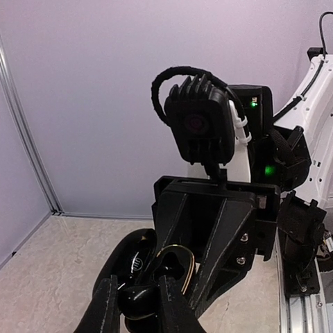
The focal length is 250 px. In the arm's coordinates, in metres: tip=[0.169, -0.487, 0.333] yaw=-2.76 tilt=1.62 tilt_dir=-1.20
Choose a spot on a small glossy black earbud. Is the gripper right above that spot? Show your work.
Small glossy black earbud: at (142, 303)
Going straight down, the gripper lands at: (137, 288)
Gap right in the picture ≈ 0.002 m
Gap up in the picture ≈ -0.008 m
Picture right, in the arm's axes = (cos(yaw), sin(yaw)) = (cos(-2.76), sin(-2.76)) = (-0.928, -0.372)
Picture up, in the arm's axes = (-sin(yaw), cos(yaw)) = (0.372, -0.928)
Move = gap right × picture right + gap up × picture up = 0.002 × (-0.928, -0.372) + (-0.008) × (0.372, -0.928) = (-0.005, 0.007) m
New position = tip + move = (0.169, -0.487) + (-0.005, 0.007) = (0.164, -0.480) m
Distance to move = √((-0.005)² + 0.007²) = 0.009 m
Lined up (within 0.02 m)? 0.009 < 0.02, so yes
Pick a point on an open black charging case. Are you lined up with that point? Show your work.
Open black charging case: at (186, 267)
Going straight down, the gripper lands at: (137, 288)
Gap right in the picture ≈ 0.022 m
Gap up in the picture ≈ 0.019 m
Picture right, in the arm's axes = (cos(yaw), sin(yaw)) = (cos(-2.76), sin(-2.76)) = (-0.928, -0.372)
Picture up, in the arm's axes = (-sin(yaw), cos(yaw)) = (0.372, -0.928)
Move = gap right × picture right + gap up × picture up = 0.022 × (-0.928, -0.372) + 0.019 × (0.372, -0.928) = (-0.013, -0.026) m
New position = tip + move = (0.169, -0.487) + (-0.013, -0.026) = (0.156, -0.513) m
Distance to move = √((-0.013)² + (-0.026)²) = 0.029 m
Lined up (within 0.02 m)? 0.029 ≥ 0.02, so no
